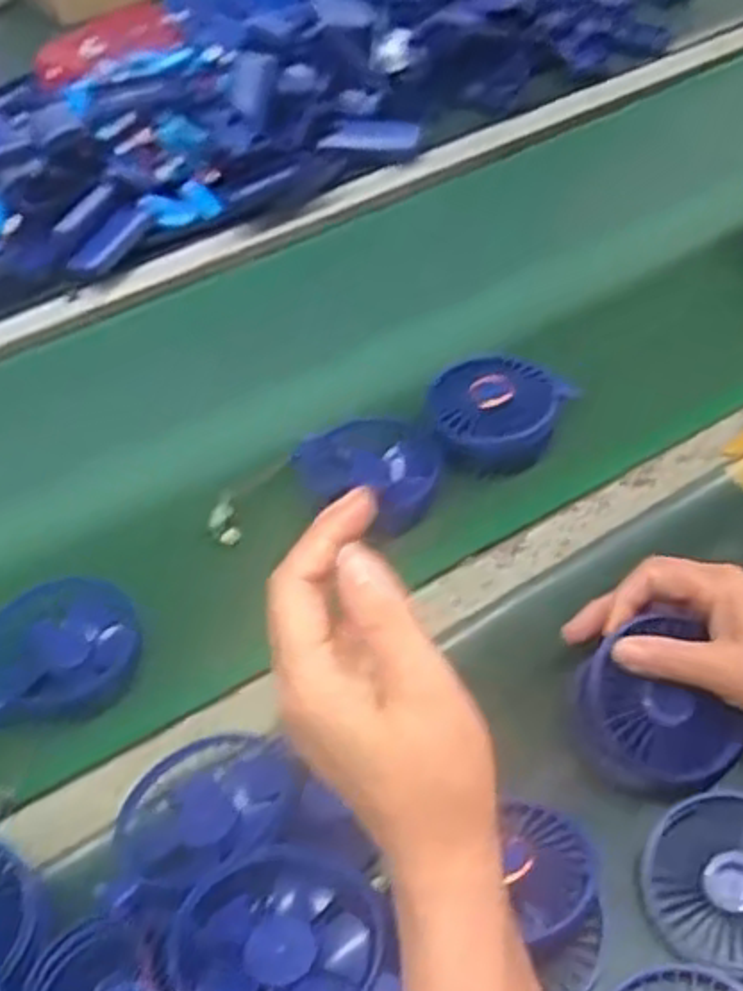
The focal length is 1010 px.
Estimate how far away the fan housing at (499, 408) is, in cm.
69.0
